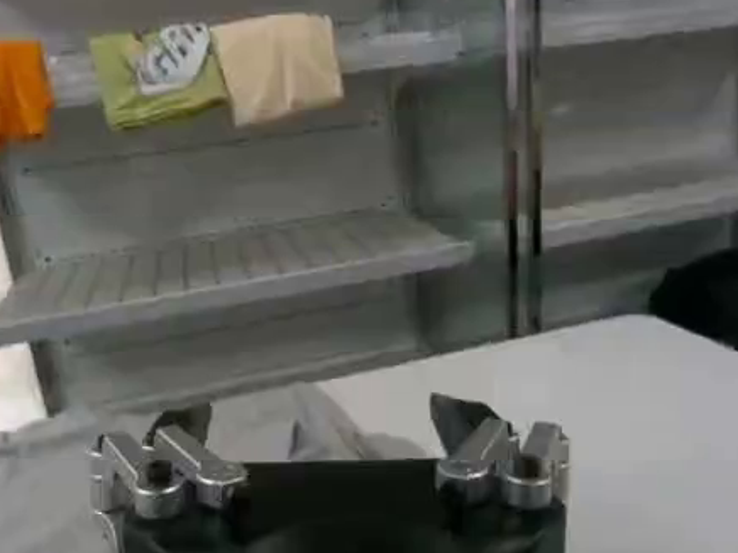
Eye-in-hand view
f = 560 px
Camera distance of the spot at 376,335, in feet?
4.8 ft

Tell me the distance between the camera and the spot at 39,550. [feet]
1.0 ft

Give me the range from the camera to the spot at 733,171. [feet]
4.9 ft

the depth at the spot at 38,525, in feet?
1.0 ft

Guess how far the spot at 713,259 is from the lens. [feet]
4.8 ft

Checking: how far is the spot at 713,259 from the spot at 38,525, in feet?
5.1 ft

How far into the scene is the spot at 349,7, counting from the camera, in feet?
4.3 ft

